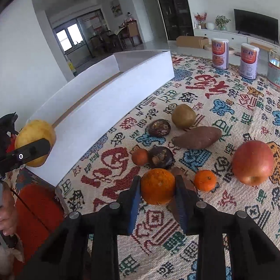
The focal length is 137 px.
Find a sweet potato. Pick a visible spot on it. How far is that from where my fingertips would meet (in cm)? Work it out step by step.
Where the fingertips would meet: at (158, 182), depth ~ 12.9 cm
Sweet potato: at (197, 137), depth ~ 21.8 cm
Forward = object depth - fingertip depth = 21.8 - 12.9 = 8.9 cm
Right of the fingertips ~ 6.5 cm
Down from the fingertips ~ -4.8 cm
Straight-line distance = sqrt(forward**2 + right**2 + down**2) = sqrt(8.9**2 + 6.5**2 + (-4.8)**2) = 12.0 cm
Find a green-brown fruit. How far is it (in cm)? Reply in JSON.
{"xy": [183, 116], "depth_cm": 24.6}
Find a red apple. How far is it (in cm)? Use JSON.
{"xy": [252, 161], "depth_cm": 14.2}
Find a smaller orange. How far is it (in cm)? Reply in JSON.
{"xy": [205, 180], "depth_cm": 17.8}
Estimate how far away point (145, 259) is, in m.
0.143
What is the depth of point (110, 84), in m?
0.265
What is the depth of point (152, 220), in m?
0.182
